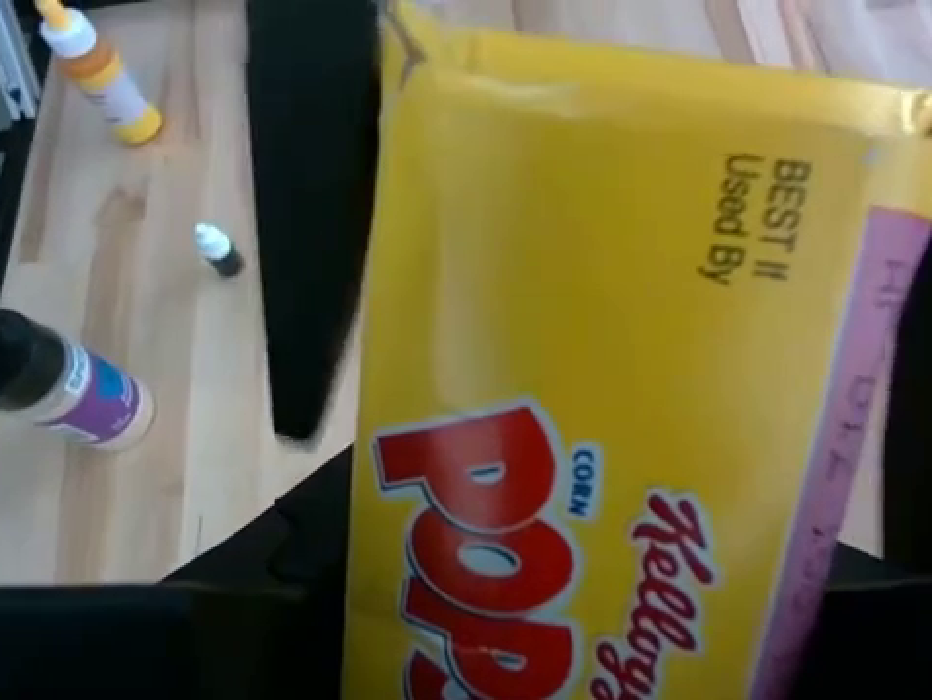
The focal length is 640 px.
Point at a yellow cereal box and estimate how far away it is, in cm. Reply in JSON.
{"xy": [657, 212], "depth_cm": 4.4}
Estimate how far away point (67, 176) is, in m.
0.464
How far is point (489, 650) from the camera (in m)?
0.054
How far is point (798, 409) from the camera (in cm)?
4.5
